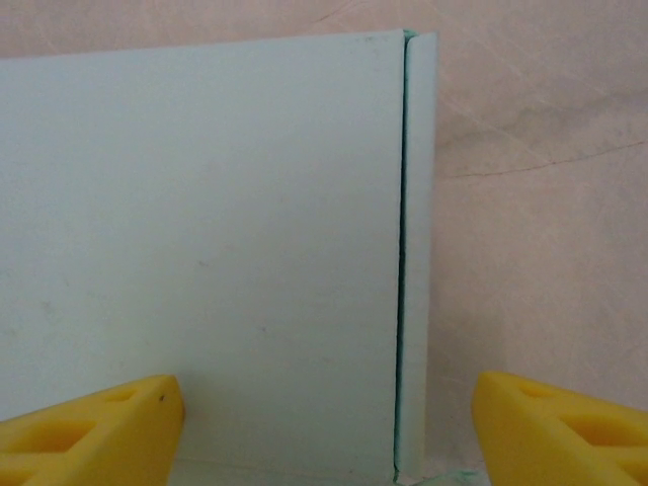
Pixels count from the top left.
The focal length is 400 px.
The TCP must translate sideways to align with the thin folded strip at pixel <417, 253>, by 0.8 in right.
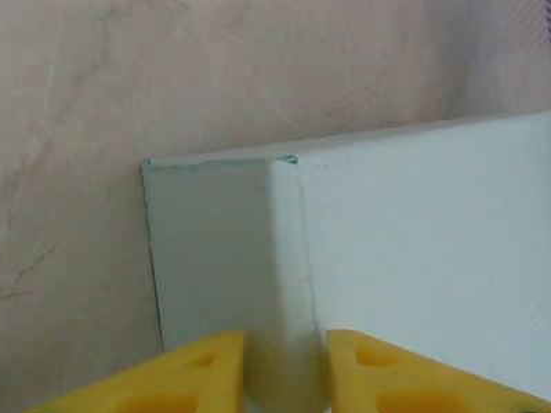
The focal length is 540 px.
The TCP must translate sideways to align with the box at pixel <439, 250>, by 1.4 in right.
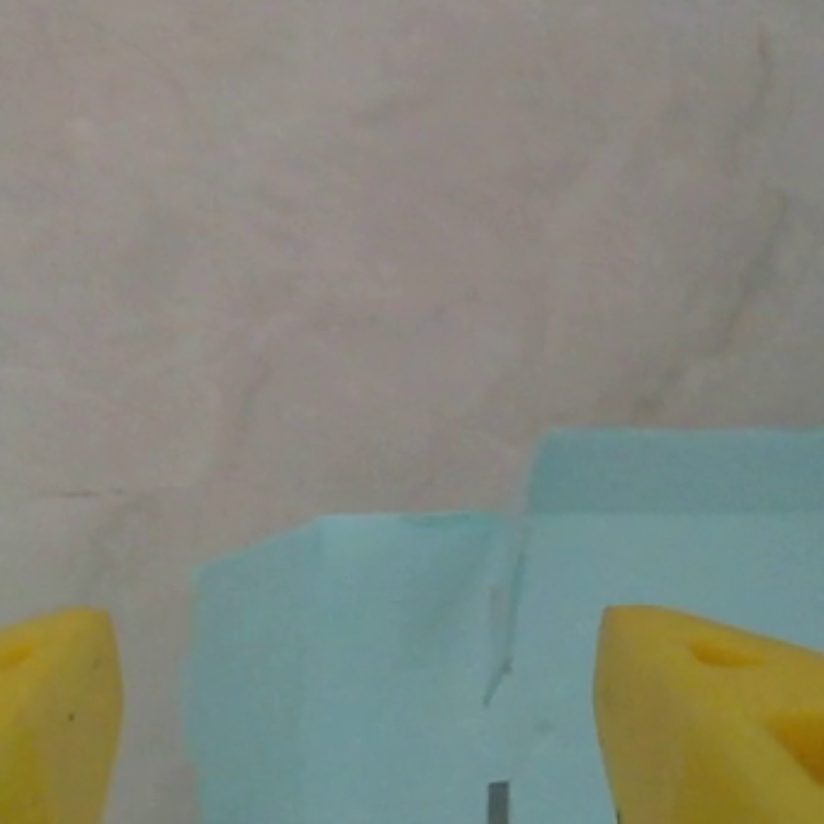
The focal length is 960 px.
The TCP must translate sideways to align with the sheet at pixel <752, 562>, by 3.8 in right.
